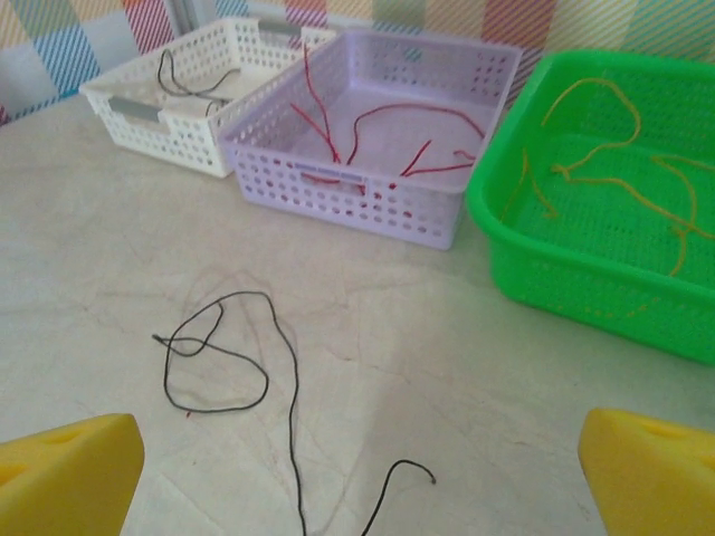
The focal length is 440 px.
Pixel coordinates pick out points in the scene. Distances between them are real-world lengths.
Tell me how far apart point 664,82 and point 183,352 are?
0.580m

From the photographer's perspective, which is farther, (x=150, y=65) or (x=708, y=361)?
(x=150, y=65)

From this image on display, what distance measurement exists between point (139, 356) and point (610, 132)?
57.9cm

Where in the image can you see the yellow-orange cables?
[623, 181]

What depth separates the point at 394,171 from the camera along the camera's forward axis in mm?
522

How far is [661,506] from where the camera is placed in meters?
0.070

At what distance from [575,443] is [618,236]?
8.94 inches

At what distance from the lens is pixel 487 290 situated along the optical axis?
0.393 metres

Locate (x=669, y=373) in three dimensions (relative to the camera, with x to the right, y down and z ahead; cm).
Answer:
(24.1, 7.9, 33.0)

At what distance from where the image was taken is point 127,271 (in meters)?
0.427

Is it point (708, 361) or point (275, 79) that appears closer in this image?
point (708, 361)

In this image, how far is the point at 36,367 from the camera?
0.354 metres

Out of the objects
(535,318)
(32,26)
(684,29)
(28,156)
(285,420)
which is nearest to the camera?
(285,420)

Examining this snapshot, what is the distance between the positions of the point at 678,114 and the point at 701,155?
0.183ft

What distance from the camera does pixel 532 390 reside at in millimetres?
326

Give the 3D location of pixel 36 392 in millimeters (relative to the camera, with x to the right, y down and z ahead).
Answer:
(-246, 96, 339)

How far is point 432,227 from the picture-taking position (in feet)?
1.337

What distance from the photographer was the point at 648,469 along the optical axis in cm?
7.3
